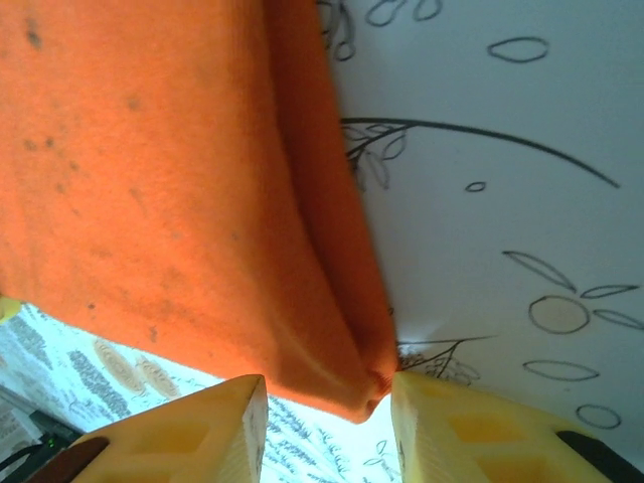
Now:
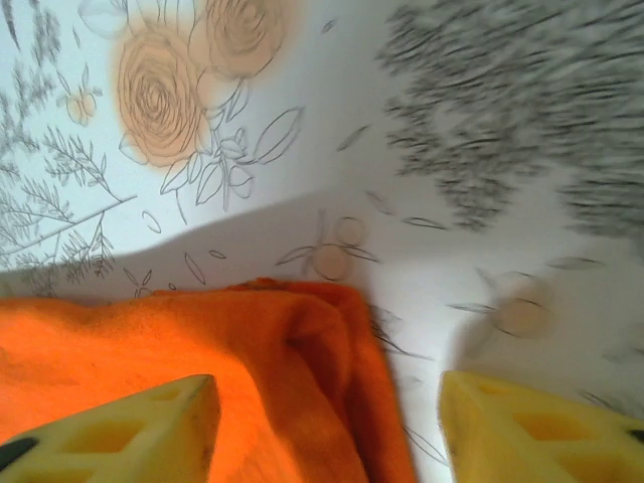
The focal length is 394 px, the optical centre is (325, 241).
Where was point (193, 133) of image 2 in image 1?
out of view
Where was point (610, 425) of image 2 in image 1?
on the gripper
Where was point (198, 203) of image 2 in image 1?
out of view
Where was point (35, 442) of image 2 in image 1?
on the gripper
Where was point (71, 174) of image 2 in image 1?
out of view
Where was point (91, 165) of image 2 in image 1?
out of view
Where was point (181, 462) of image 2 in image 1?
on the gripper
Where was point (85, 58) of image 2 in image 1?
out of view
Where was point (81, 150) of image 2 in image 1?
out of view
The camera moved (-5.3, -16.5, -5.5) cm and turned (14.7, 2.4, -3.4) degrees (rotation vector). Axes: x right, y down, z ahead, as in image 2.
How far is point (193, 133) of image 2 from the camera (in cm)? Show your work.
Same point in image 1: out of view, so can't triangulate
Depth ≈ 12.0 cm
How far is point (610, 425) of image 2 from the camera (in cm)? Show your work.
Same point in image 1: it moves with the camera, so can't triangulate
Depth ≈ 6.5 cm
